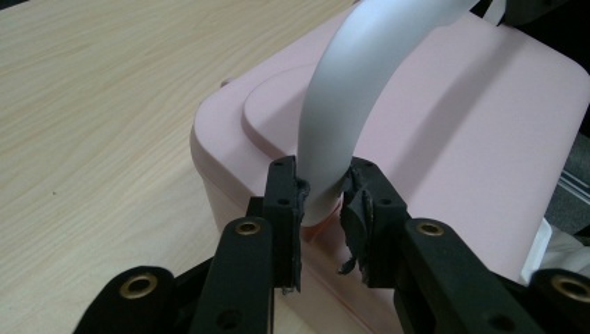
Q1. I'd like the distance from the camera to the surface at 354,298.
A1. 97 millimetres

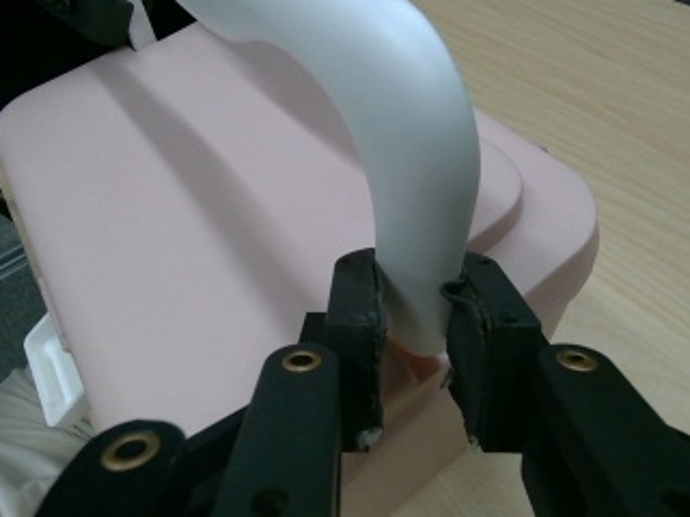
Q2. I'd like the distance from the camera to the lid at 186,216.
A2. 151 millimetres

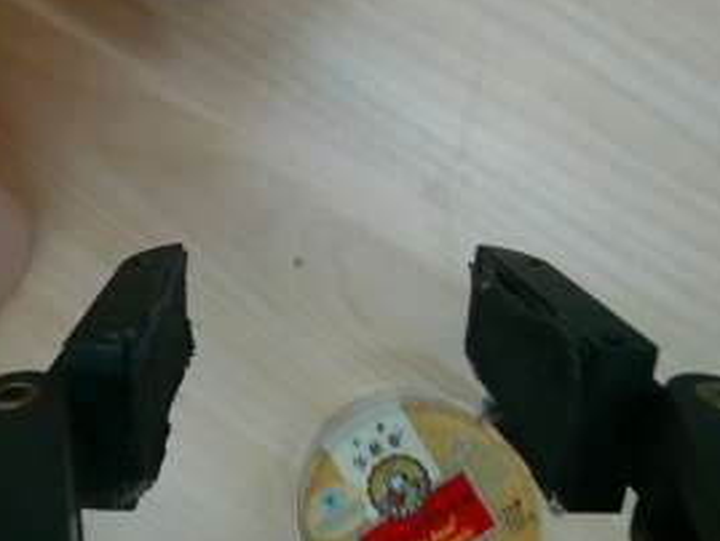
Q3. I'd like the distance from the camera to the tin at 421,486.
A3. 172 millimetres

